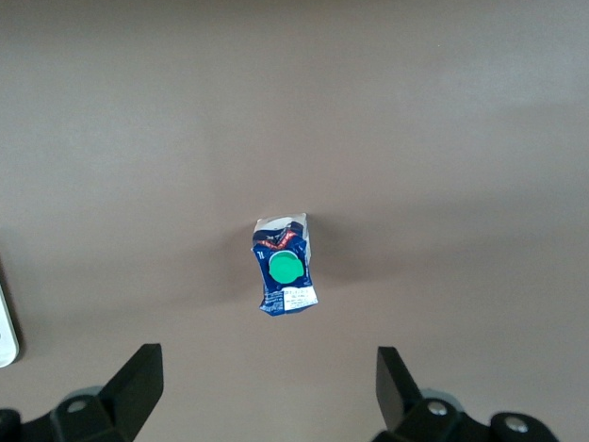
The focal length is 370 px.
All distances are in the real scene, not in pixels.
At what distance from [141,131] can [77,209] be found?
6.25 inches

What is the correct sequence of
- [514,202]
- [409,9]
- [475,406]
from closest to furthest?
1. [409,9]
2. [514,202]
3. [475,406]

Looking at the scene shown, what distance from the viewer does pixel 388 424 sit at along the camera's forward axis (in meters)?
0.131

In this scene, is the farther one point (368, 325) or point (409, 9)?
point (368, 325)

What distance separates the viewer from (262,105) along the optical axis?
1.759ft

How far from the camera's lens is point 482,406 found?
0.626 metres

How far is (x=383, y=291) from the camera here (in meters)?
0.587

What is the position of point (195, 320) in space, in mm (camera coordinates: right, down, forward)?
(-161, 163, 593)

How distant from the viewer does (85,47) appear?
0.520m

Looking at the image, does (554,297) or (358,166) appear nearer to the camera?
(358,166)

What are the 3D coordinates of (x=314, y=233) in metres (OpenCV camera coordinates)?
(0.031, 0.019, 0.570)

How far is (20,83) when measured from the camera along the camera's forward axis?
1.732ft

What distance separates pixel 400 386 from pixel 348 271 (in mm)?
468

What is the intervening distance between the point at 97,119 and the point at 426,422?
0.585m

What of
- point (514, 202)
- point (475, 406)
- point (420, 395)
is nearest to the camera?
point (420, 395)

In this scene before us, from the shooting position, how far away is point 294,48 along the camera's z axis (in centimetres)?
52.3

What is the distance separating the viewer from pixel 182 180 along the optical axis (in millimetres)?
554

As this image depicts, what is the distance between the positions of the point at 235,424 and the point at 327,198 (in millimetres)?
422

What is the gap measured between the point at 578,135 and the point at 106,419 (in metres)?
0.684

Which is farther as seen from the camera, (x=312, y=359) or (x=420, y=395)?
(x=312, y=359)

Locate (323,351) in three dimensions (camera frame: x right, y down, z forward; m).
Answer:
(0.049, 0.217, 0.605)

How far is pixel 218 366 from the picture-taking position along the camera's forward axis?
1.993 feet

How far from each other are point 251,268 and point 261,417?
27.0 centimetres
